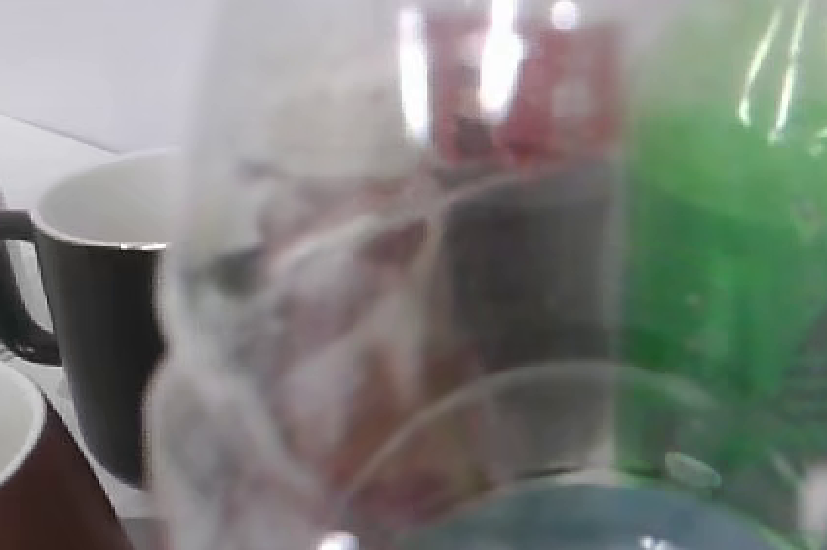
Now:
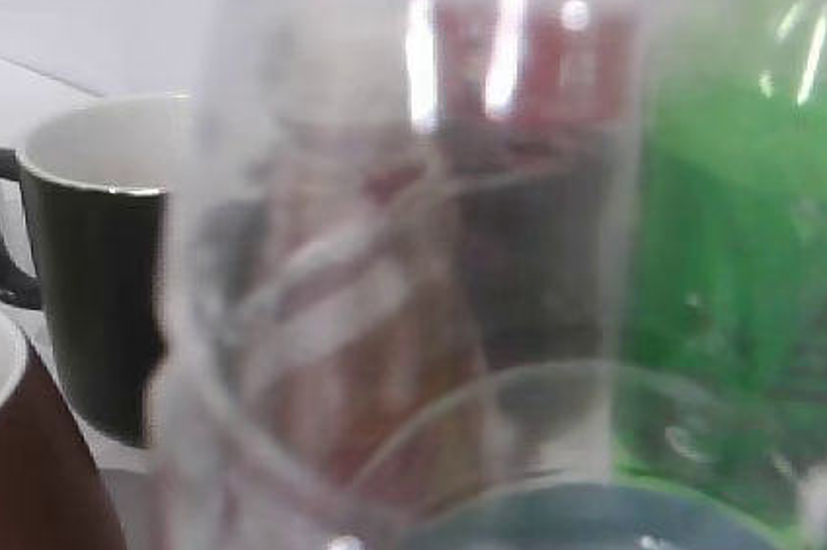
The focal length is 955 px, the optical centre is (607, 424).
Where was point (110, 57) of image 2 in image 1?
[120, 115]
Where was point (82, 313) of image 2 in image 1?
[99, 365]
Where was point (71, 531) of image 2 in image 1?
out of view
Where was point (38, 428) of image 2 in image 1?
[56, 478]
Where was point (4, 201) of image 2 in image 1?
[22, 261]
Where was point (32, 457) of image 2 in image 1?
[51, 508]
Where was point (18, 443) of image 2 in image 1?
[37, 495]
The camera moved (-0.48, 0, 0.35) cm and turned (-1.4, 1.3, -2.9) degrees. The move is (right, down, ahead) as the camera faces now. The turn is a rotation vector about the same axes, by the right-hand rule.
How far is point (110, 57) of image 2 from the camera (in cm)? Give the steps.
Match in image 1: (120, 115)
Lens distortion: small
With the camera's turn undone = (120, 115) rotated by (1.4, -1.3, 2.9) degrees = (105, 60)
Disparity in x = 105 - 110 = -5 px, too small to triangulate
Depth ≈ 49.9 cm
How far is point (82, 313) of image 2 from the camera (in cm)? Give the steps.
Match in image 1: (99, 365)
Lens distortion: small
With the camera's turn undone = (99, 365) rotated by (1.4, -1.3, 2.9) degrees = (74, 314)
Disparity in x = 74 - 82 = -8 px, too small to triangulate
Depth ≈ 27.7 cm
